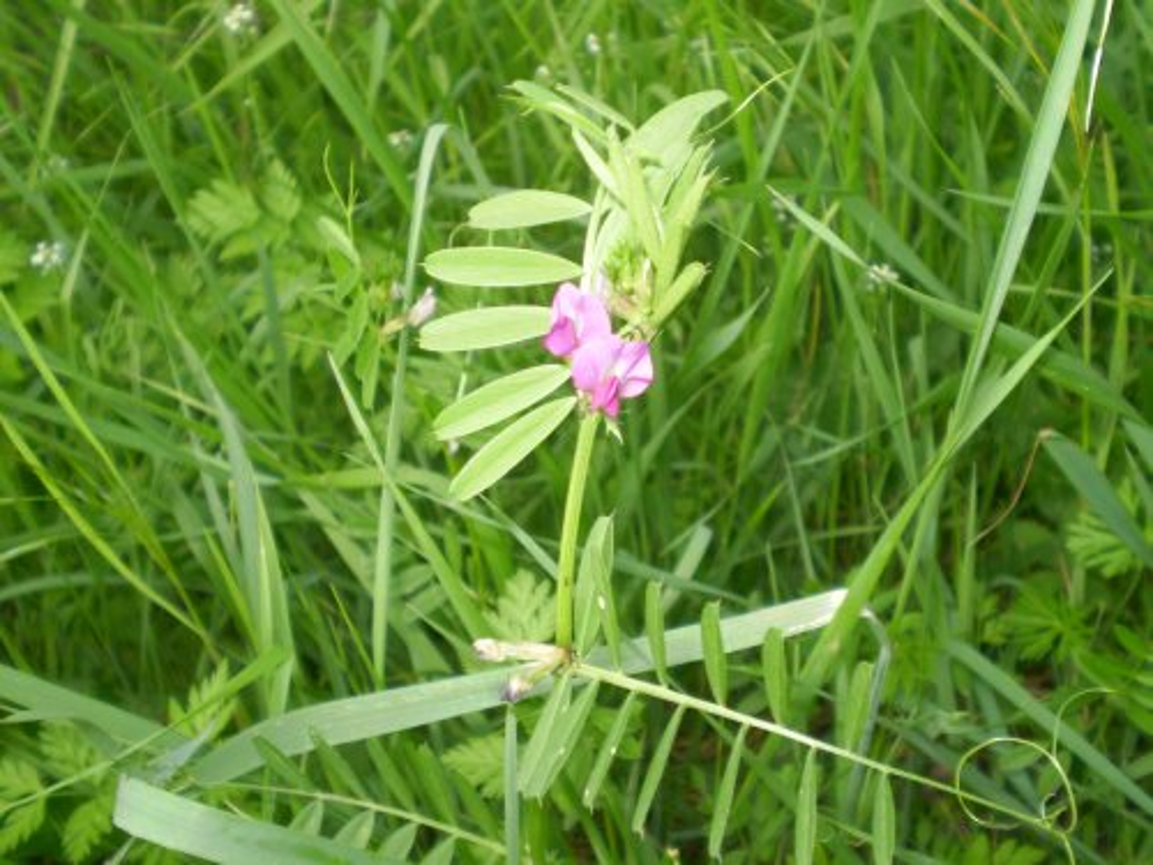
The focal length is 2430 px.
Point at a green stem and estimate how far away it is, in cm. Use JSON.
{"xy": [573, 529], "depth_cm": 41.2}
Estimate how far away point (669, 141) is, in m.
0.406
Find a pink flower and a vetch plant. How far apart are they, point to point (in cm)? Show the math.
Pink flower: at (612, 372), depth ≈ 38.5 cm
Vetch plant: at (584, 307), depth ≈ 38.2 cm
Difference in the image plane ≈ 1.1 cm
Depth difference = 38.5 - 38.2 = 0.3 cm
Straight-line distance = √(difference in the image plane² + depth difference²) = √(1.1² + 0.3²) = 1.1 cm
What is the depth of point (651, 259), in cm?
37.8
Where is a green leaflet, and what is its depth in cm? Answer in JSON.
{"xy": [499, 266], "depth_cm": 40.1}
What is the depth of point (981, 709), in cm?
56.9
